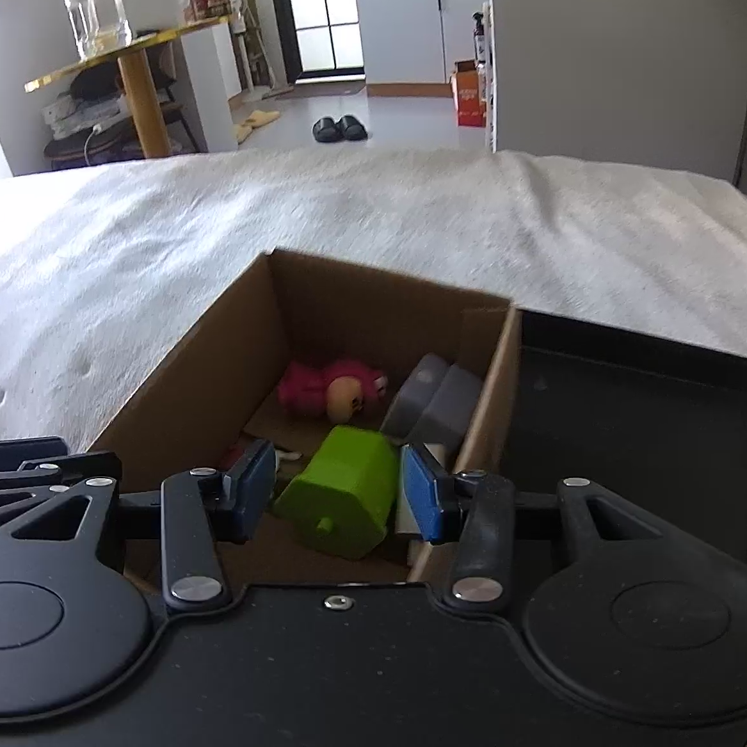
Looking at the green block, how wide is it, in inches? around 1.8 in
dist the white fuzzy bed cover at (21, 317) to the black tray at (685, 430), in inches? around 25.2 in
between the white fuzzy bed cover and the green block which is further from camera the white fuzzy bed cover
